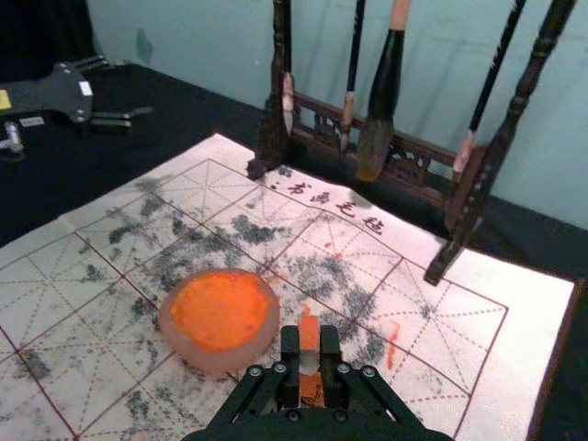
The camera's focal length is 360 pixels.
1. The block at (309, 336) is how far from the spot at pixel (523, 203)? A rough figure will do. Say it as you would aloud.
three hundred seventy-seven millimetres
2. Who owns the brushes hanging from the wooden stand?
The photo can't tell us who owns the brushes.
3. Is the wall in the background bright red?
No, it's pale blue-green.
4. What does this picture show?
A black gripper reaches over a white calligraphy mat with grid lines and dark smudges, near a round dish of orange material and a dark wooden stand hung with brushes.
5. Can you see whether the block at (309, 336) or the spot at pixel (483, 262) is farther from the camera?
the spot at pixel (483, 262)
